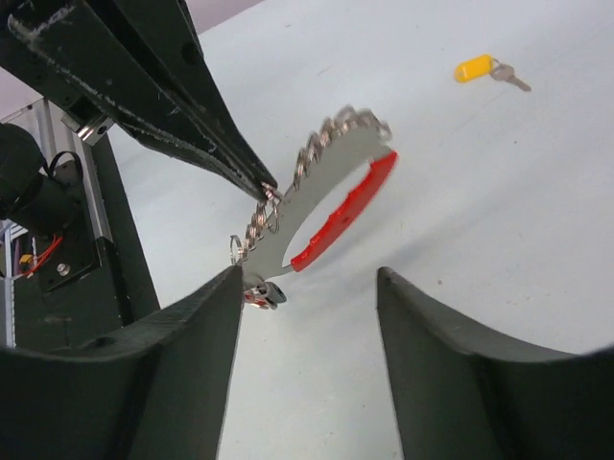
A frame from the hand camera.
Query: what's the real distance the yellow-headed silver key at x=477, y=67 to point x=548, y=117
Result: 0.102 m
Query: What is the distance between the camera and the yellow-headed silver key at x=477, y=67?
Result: 0.442 m
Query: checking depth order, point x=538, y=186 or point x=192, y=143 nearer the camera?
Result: point x=192, y=143
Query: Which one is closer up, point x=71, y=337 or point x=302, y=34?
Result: point x=71, y=337
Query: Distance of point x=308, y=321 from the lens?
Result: 0.344 m
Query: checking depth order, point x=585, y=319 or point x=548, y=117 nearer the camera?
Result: point x=585, y=319
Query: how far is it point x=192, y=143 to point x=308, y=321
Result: 0.221 m
